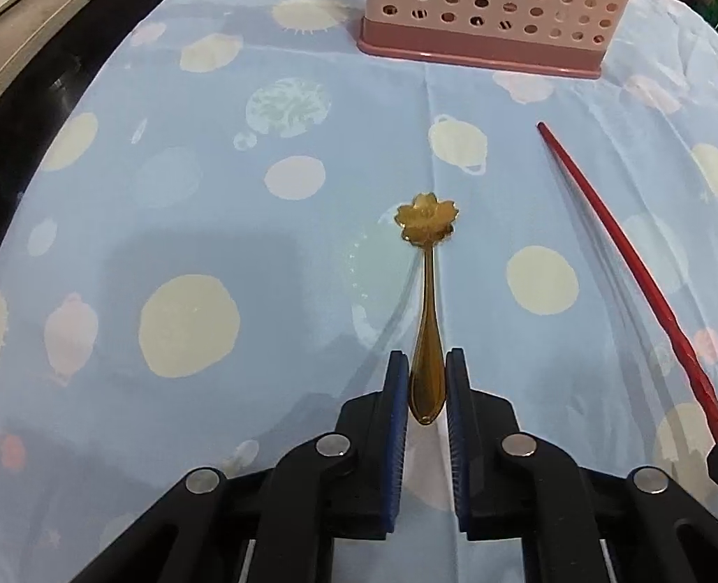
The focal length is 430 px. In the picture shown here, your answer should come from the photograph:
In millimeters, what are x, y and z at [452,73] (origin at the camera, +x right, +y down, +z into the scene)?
(57, -140, 247)

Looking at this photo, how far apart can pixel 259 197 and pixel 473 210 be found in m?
0.10

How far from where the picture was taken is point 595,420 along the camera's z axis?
14.9 cm

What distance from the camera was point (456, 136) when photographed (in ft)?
0.72

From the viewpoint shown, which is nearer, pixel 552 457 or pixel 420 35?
pixel 552 457

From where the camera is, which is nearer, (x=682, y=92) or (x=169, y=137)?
(x=169, y=137)

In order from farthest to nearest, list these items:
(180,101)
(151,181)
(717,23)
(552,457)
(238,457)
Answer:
(717,23), (180,101), (151,181), (238,457), (552,457)

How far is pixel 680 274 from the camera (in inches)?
6.96

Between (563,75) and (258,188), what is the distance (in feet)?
0.72

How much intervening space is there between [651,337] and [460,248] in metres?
0.10

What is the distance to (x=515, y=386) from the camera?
0.16 m

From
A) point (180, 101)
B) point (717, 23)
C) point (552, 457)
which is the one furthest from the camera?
point (717, 23)

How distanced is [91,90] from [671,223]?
40.5 cm

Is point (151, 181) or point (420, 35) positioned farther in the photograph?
point (420, 35)

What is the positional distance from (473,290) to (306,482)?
12.6 cm

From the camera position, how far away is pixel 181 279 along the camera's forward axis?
7.17 inches

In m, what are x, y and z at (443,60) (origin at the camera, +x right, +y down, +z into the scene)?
(0.052, -0.154, 0.253)

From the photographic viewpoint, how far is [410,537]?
134 mm

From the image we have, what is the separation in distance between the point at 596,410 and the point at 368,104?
7.85 inches

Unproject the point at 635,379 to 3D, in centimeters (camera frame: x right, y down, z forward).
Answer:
(11.7, 4.1, 15.5)

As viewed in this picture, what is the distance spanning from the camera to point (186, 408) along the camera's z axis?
6.15 inches

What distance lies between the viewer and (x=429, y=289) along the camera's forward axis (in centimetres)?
17.4

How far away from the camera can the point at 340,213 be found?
0.647 ft
